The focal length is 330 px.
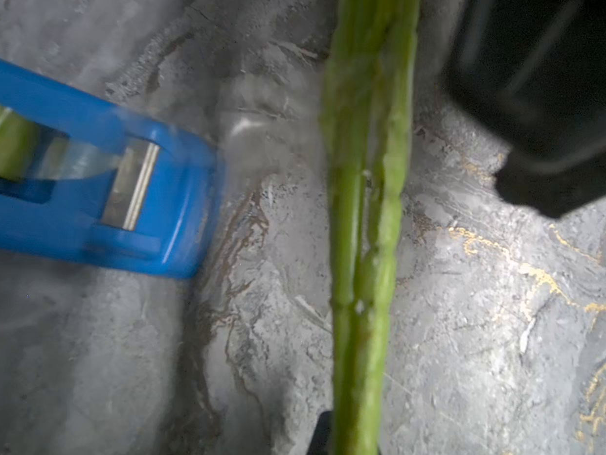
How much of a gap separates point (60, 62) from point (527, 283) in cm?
20.9

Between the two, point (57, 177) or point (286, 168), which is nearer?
point (57, 177)

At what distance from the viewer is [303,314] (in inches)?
5.17

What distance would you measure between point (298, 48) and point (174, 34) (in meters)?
0.051

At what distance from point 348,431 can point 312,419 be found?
76mm

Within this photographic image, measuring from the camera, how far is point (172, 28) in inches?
5.72

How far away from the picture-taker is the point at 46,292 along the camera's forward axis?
0.138m

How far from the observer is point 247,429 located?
0.129m

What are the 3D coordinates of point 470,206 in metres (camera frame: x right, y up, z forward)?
(0.072, 0.008, 0.131)

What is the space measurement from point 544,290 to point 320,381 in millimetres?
100

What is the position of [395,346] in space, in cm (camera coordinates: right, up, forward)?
(3.8, -4.5, 12.8)

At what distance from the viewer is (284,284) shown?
13.3 centimetres

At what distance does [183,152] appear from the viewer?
114mm

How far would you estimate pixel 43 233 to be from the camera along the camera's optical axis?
10.8cm

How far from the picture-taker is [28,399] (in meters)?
0.135

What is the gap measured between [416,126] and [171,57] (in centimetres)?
10.5

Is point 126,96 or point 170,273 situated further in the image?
point 126,96

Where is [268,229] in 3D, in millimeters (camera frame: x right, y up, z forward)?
(-13, -1, 135)

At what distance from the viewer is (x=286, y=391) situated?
129 millimetres

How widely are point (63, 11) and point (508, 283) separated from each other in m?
0.211
